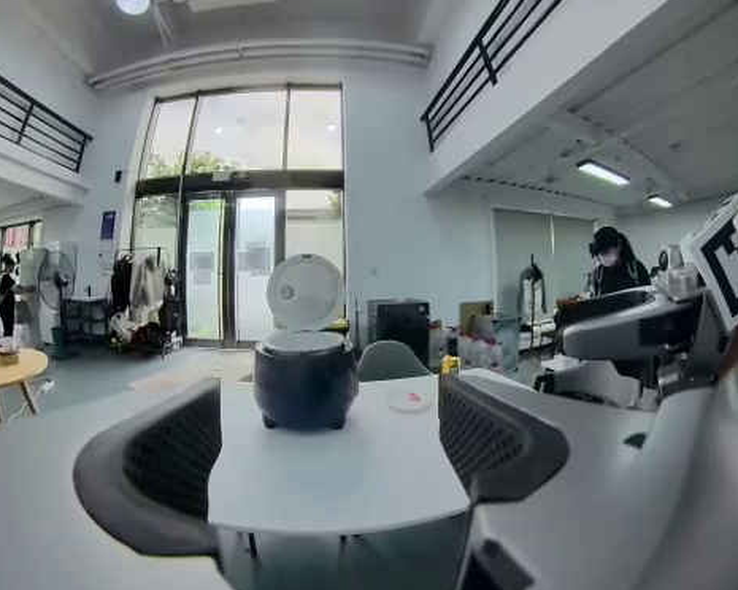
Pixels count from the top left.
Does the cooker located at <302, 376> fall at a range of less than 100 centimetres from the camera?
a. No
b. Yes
b. Yes
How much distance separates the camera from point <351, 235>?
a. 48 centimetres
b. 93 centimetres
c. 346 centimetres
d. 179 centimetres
c. 346 centimetres
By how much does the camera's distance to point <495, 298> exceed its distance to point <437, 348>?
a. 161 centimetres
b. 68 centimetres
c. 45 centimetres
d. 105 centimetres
b. 68 centimetres
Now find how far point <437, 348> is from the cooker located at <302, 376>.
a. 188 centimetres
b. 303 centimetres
b. 303 centimetres
